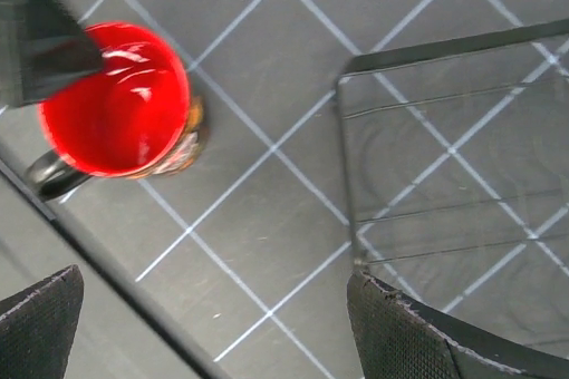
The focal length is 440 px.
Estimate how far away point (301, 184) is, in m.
0.394
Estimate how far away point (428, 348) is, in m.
0.092
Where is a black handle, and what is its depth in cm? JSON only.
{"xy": [52, 177], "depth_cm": 32.3}
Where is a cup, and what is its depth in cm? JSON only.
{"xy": [128, 119], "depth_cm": 36.4}
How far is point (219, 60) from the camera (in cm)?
39.2
